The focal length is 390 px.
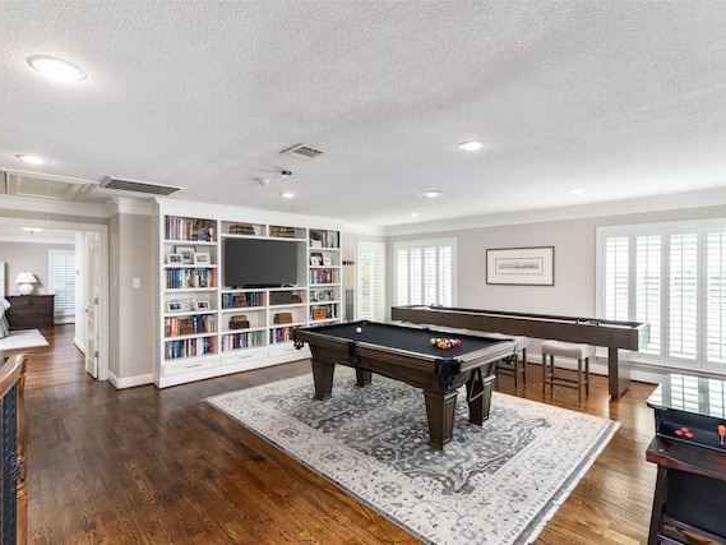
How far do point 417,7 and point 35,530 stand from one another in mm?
3313

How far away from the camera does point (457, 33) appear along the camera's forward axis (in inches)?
60.8

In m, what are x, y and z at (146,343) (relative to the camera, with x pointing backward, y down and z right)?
(-5.21, 0.94, -2.86)

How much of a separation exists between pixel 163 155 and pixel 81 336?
593 centimetres

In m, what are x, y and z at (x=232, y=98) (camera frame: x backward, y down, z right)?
(-2.13, -0.94, -0.70)

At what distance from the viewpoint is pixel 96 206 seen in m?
5.29

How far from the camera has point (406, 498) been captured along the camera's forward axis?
250cm

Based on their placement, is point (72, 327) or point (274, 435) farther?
point (72, 327)

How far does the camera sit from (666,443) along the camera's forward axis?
75.3 inches

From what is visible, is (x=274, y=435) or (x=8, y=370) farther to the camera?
(x=274, y=435)

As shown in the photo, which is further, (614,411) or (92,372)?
(92,372)

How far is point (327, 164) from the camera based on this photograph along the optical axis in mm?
3389

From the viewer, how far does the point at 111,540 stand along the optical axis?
2.19 m

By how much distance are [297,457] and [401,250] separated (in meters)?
5.46

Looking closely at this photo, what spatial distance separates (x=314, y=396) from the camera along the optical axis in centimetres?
445

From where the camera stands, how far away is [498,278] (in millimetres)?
6412

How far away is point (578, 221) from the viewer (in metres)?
5.52

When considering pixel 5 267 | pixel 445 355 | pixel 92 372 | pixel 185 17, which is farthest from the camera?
pixel 5 267

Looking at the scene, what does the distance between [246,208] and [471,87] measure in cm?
442

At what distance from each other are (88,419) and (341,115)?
3.91 meters

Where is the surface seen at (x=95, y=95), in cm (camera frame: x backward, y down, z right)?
(-209, -93, -141)

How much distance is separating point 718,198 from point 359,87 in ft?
15.5

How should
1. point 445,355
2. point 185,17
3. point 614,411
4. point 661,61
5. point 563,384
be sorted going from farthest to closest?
point 563,384 → point 614,411 → point 445,355 → point 661,61 → point 185,17
